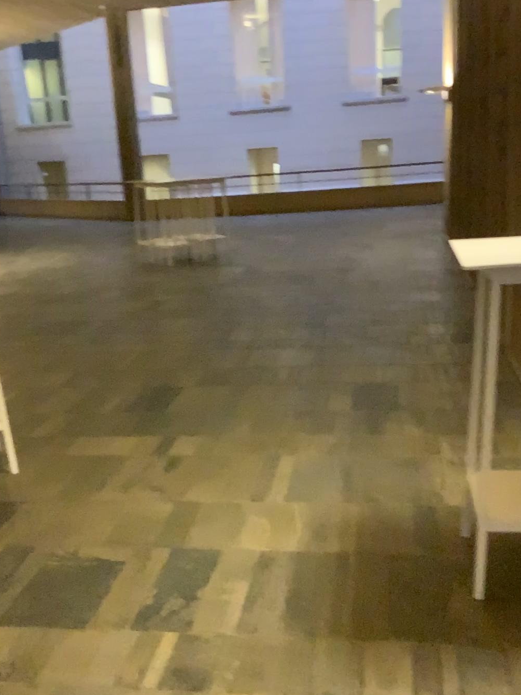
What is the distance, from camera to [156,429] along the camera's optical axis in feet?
15.8

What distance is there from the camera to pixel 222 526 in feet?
11.7

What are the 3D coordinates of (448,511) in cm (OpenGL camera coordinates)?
(81, -71, -360)

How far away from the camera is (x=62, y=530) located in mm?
3598

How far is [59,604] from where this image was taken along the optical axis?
9.81ft

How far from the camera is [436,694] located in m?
2.40

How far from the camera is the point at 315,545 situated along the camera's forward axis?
335 cm

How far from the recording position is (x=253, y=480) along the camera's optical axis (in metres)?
4.04

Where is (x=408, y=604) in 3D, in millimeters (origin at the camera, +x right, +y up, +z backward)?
(517, -895, -2872)

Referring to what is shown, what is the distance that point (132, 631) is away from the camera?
9.17ft

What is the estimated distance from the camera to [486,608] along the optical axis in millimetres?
2820
